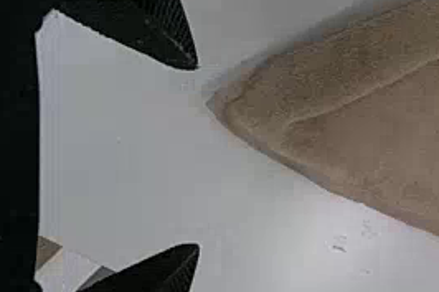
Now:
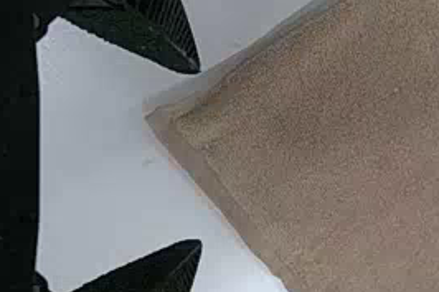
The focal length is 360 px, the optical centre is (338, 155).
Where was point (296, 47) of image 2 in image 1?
out of view
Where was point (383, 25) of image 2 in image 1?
out of view
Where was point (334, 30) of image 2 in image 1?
out of view
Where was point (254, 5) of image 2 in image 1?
out of view
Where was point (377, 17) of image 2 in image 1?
out of view
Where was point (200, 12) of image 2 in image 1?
out of view
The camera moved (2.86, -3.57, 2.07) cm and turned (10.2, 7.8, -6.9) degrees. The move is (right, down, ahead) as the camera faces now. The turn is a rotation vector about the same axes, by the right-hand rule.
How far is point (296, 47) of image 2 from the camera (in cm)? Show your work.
In image 1: out of view, so can't triangulate
Depth ≈ 24.0 cm
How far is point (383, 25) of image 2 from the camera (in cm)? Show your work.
In image 1: out of view, so can't triangulate
Depth ≈ 25.6 cm
